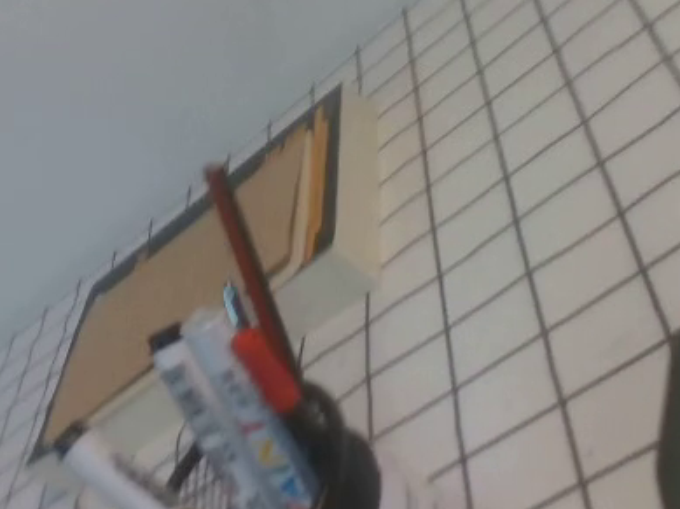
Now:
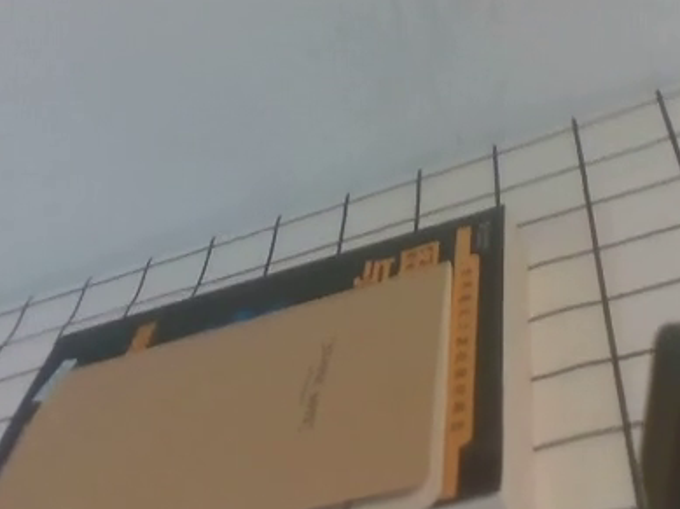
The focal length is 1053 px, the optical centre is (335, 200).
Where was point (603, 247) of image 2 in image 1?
[420, 84]
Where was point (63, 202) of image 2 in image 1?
[75, 195]
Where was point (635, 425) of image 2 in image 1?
[433, 184]
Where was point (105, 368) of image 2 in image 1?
[119, 285]
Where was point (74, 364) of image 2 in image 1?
[102, 294]
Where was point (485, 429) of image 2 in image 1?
[326, 217]
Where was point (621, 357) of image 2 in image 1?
[428, 148]
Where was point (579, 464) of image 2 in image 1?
[402, 221]
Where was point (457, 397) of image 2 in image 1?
[313, 207]
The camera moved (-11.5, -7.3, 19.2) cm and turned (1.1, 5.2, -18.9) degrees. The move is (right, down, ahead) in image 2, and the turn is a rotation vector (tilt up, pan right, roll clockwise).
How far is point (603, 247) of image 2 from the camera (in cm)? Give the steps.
Same point in image 1: (420, 84)
Lens distortion: small
With the camera's turn undone = (420, 84) rotated by (-1.1, -5.2, 18.9) degrees = (355, 123)
Shift in x = 355 - 603 = -248 px
Pixels from centre = 355 - 335 = 20 px
Depth = (focal length * move right - pixels from centre * move ahead) / shift = (1053 * (-11.5) - 20 * 19.2) / (-248) = (-12109.5 - 384) / (-248) = -12493.5 / (-248) = 50.4 cm
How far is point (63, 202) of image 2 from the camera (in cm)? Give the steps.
Same point in image 1: (75, 195)
Lens distortion: small
With the camera's turn undone = (75, 195) rotated by (-1.1, -5.2, 18.9) degrees = (-14, 113)
Shift in y = 113 - 202 = -89 px
Pixels from centre = 113 - 200 = -87 px
Depth = (focal length * move down - pixels from centre * move ahead) / shift = (1053 * (-7.3) - (-87) * 19.2) / (-89) = (-7686.9 - (-1670.4)) / (-89) = -6016.5 / (-89) = 67.6 cm
